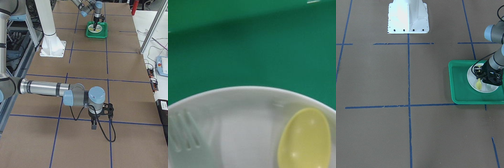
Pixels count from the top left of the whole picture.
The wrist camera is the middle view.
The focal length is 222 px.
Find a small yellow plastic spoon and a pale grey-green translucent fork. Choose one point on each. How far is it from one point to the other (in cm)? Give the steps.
Small yellow plastic spoon: at (305, 148), depth ~ 14.5 cm
Pale grey-green translucent fork: at (189, 162), depth ~ 14.5 cm
Offset in the image plane ~ 7.6 cm
Depth offset = 14.5 - 14.5 = 0.0 cm
Straight-line distance = sqrt(offset in the image plane**2 + depth offset**2) = sqrt(7.6**2 + 0.0**2) = 7.6 cm
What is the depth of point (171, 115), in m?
0.14
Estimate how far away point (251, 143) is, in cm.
15.0
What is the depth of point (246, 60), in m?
0.15
